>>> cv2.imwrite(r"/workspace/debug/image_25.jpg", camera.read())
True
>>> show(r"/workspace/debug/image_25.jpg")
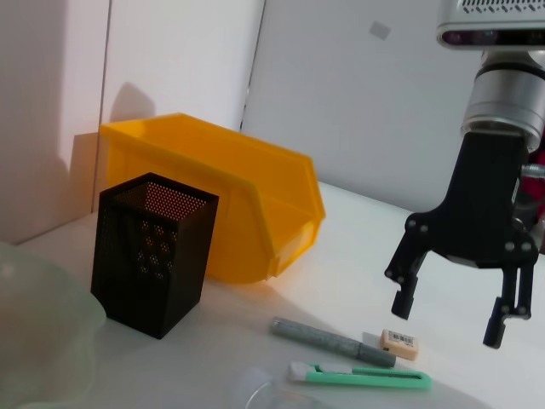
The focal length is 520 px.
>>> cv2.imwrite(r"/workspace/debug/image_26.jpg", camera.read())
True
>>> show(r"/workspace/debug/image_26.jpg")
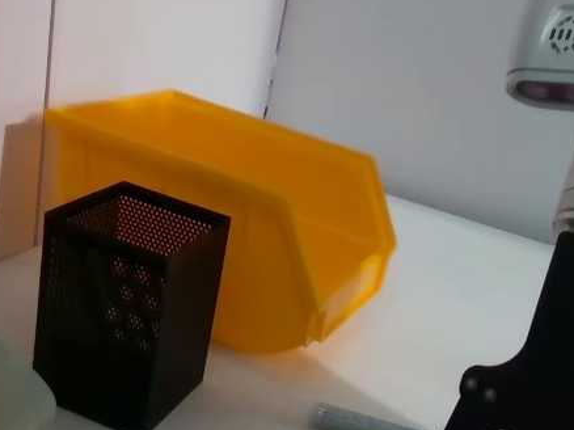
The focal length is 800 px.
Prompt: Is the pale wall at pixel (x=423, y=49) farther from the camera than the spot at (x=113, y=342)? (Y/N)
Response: Y

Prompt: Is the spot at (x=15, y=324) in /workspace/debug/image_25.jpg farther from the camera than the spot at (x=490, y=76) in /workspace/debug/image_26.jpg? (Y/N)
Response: N

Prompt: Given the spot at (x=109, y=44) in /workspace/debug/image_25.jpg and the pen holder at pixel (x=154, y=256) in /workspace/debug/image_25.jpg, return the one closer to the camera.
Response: the pen holder at pixel (x=154, y=256) in /workspace/debug/image_25.jpg

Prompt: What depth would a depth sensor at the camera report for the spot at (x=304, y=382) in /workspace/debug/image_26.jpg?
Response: 50.5 cm

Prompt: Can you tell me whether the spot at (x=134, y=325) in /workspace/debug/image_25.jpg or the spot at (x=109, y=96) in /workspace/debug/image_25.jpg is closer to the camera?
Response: the spot at (x=134, y=325) in /workspace/debug/image_25.jpg

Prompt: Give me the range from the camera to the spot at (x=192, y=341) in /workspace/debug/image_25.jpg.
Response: 43.3 cm

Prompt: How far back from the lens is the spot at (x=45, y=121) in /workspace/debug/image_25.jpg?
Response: 47.8 cm

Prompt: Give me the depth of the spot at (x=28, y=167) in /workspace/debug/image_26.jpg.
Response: 56.0 cm

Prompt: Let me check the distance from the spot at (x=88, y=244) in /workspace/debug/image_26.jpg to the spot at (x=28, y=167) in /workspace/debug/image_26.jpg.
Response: 18.8 cm

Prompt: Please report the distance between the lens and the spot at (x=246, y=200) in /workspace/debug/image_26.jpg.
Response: 47.7 cm

